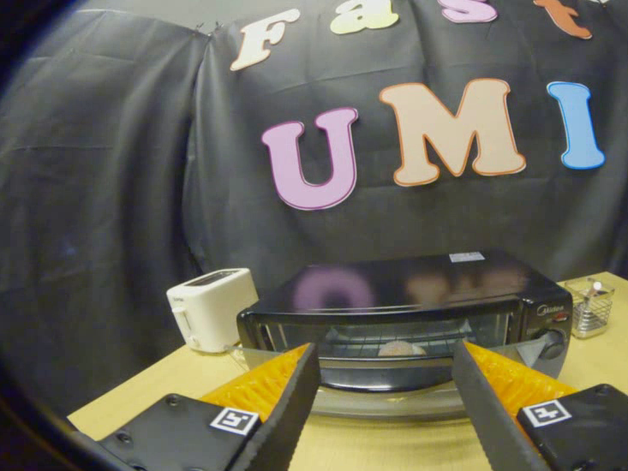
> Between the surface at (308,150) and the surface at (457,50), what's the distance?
I get 56.2 cm.
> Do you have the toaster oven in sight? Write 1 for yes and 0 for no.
1
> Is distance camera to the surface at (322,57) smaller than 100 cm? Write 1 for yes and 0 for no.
1
